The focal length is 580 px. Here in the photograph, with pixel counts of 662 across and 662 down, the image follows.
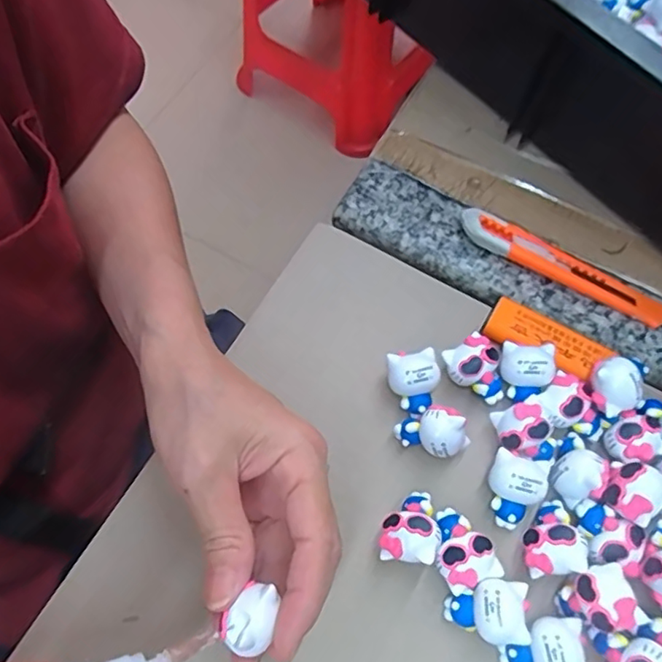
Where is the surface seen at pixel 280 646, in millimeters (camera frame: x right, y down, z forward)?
(-19, 116, 208)

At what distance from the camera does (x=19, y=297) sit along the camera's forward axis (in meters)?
0.255

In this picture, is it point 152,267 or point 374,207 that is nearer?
point 152,267

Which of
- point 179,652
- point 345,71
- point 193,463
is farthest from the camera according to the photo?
point 345,71

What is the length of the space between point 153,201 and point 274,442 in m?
0.175

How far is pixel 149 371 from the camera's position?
248mm

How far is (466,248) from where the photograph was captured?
0.342 m

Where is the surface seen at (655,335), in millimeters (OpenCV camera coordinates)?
(173, 3, 322)

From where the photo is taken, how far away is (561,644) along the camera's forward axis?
0.240 meters

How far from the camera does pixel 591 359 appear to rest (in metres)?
0.308

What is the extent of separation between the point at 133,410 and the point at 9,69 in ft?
0.745

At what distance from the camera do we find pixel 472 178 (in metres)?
0.356

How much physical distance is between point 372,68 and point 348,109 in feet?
0.291

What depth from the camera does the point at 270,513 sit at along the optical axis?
0.253 meters

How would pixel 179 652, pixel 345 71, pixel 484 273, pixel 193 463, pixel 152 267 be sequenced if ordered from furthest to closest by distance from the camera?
pixel 345 71 > pixel 484 273 > pixel 152 267 > pixel 193 463 > pixel 179 652

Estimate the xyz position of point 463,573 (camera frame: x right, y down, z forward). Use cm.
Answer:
(5.8, 10.7, 25.4)

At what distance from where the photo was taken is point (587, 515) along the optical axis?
10.72 inches

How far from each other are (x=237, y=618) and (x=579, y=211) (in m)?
0.285

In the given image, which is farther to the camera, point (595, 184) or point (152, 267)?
point (595, 184)

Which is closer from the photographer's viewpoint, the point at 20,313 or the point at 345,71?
the point at 20,313

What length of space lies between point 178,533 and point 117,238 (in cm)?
15.6

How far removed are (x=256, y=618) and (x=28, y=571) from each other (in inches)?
8.89

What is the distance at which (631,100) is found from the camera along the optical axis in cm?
27.8
